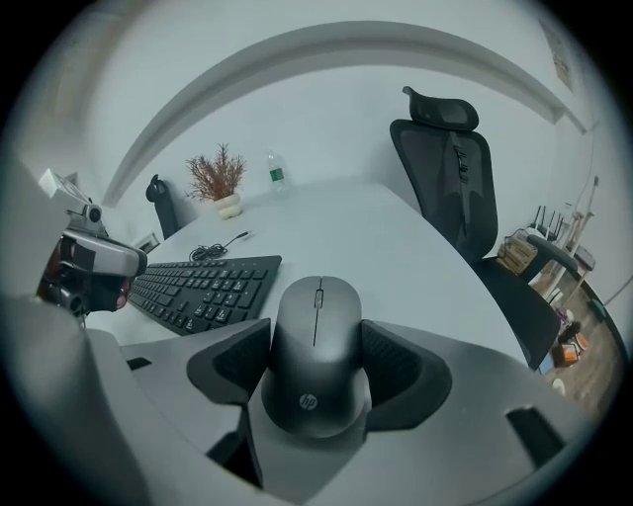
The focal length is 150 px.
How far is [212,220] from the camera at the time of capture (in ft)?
1.90

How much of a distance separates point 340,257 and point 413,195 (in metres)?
0.80

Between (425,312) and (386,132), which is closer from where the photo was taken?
(425,312)

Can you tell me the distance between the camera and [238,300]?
0.475 feet

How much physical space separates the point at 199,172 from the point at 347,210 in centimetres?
53.8

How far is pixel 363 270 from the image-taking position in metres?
0.17

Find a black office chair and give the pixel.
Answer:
(450, 168)

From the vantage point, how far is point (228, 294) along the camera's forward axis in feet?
0.51

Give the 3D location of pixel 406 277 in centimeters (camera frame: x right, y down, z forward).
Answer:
(9.8, 3.0, 14.6)

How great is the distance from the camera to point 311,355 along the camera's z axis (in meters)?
0.07

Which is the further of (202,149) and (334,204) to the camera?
(202,149)

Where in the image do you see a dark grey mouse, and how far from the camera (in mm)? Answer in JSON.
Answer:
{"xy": [316, 350], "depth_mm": 77}

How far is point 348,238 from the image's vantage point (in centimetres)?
23.4

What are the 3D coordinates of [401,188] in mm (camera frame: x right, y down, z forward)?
(469, -335, 718)

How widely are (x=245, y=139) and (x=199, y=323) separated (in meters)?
0.91

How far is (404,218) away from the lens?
10.08 inches

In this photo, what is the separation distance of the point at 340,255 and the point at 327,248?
27 millimetres

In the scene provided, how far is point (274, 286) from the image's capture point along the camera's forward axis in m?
0.17

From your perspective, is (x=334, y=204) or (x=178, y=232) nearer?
(x=334, y=204)
